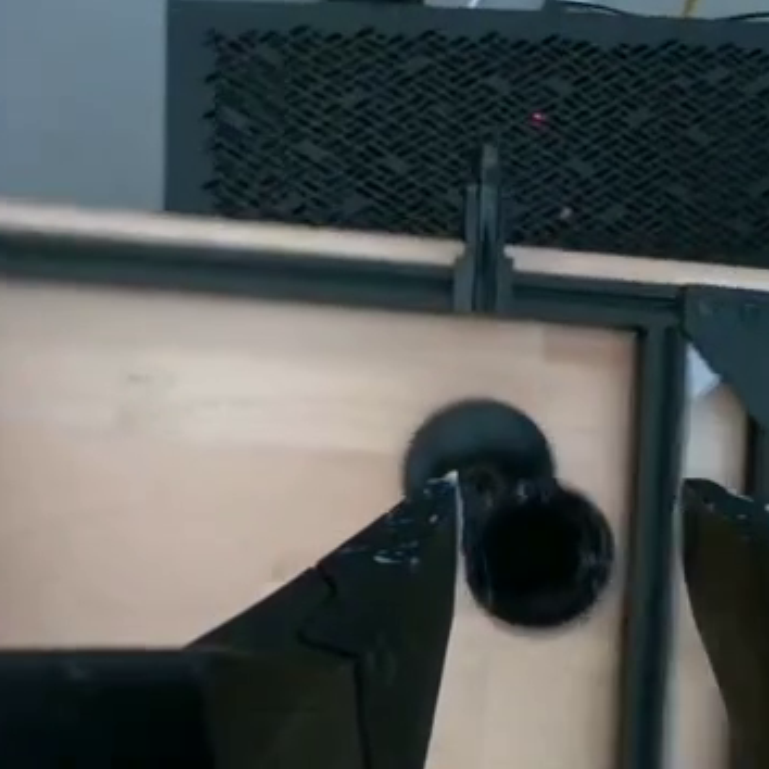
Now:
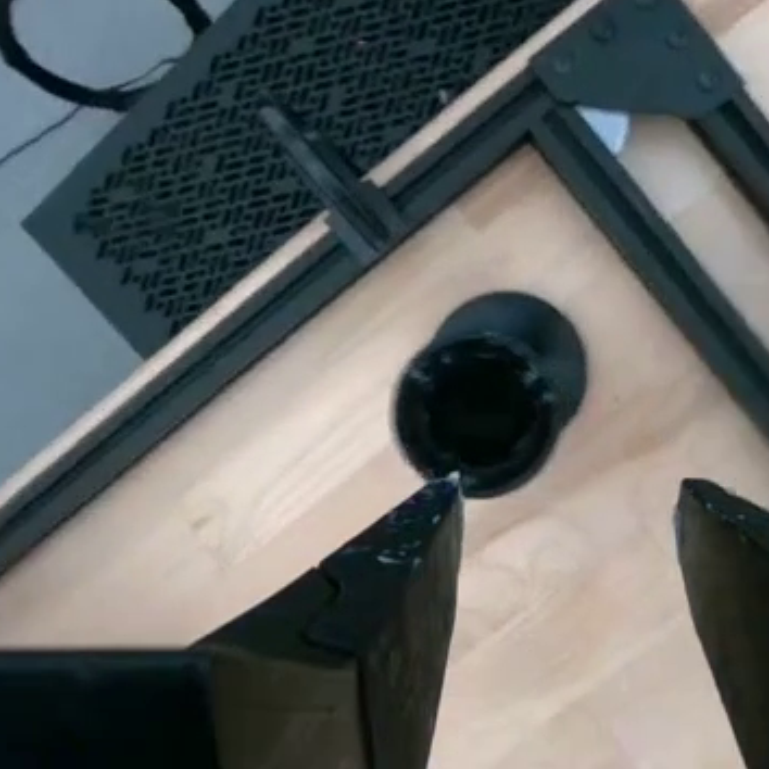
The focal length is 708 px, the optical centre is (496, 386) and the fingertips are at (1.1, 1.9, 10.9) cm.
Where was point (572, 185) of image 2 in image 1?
[642, 389]
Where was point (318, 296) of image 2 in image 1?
[390, 297]
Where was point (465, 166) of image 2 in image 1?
[582, 309]
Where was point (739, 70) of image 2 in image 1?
out of view
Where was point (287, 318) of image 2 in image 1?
[353, 292]
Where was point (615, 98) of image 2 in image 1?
[720, 362]
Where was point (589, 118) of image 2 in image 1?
[691, 356]
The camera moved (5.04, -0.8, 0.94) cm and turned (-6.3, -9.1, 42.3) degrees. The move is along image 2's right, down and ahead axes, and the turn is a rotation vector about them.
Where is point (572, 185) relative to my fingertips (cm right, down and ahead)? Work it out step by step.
In image 1: (642, 389)
Lens distortion: small
With the camera's turn undone = (642, 389) rotated by (6.3, 9.1, -42.3) degrees = (690, 170)
Parallax in x = 690 - 572 = 118 px
Pixels from centre = 690 - 496 = 194 px
Depth = (focal length * move right - pixels from centre * move ahead) / parallax = (708 * 5.04 - 194 * 0.94) / 118 = (3568.32 - 182.36) / 118 = 3385.96 / 118 = 28.7 cm
Right of the camera = (x - centre x) * depth / focal length = (572 - 496) * 28.7 / 708 = 3.1 cm
Down from the camera = (y - centre y) * depth / focal length = (185 - 386) * 28.7 / 708 = -8.1 cm
Offset = (right, down, depth) - fingertips = (3.1, -8.1, 28.7) - (1.1, 1.9, 10.9) = (2.0, -10.0, 17.8) cm
Between the fingers? no
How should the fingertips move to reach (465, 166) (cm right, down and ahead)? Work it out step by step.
In image 1: (582, 309)
Lens distortion: small
With the camera's turn undone = (582, 309) rotated by (6.3, 9.1, -42.3) degrees = (585, 152)
Parallax in x = 585 - 465 = 120 px
Pixels from centre = 585 - 496 = 89 px
Depth = (focal length * move right - pixels from centre * move ahead) / parallax = (708 * 5.04 - 89 * 0.94) / 120 = (3568.32 - 83.66) / 120 = 3484.66 / 120 = 29.0 cm
Right of the camera = (x - centre x) * depth / focal length = (465 - 496) * 29.0 / 708 = -1.3 cm
Down from the camera = (y - centre y) * depth / focal length = (166 - 386) * 29.0 / 708 = -9.0 cm
Offset = (right, down, depth) - fingertips = (-1.3, -9.0, 29.0) - (1.1, 1.9, 10.9) = (-2.4, -10.9, 18.1) cm
Between the fingers? no
